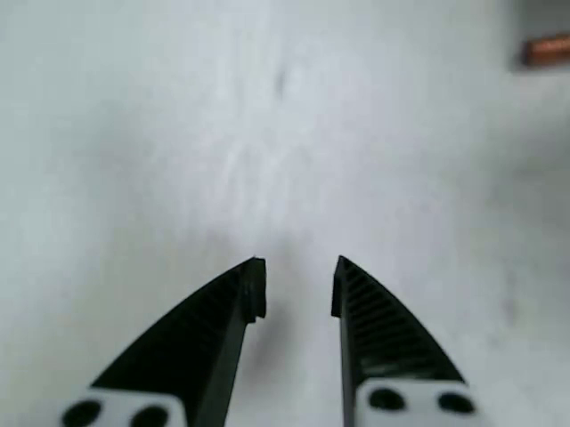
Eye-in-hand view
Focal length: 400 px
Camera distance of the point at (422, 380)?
The point at (422, 380) sits about 3.1 inches away.
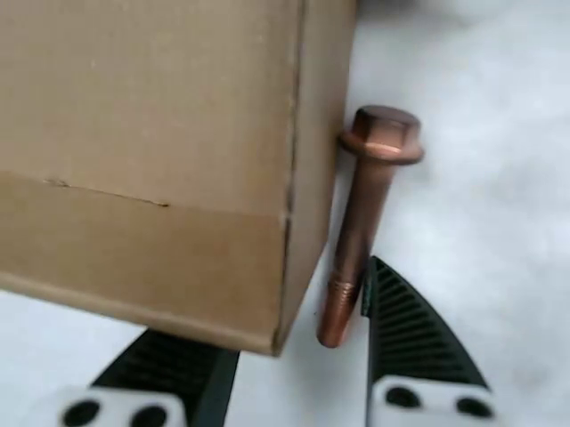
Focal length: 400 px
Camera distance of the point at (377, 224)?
The point at (377, 224) sits about 4.3 inches away.
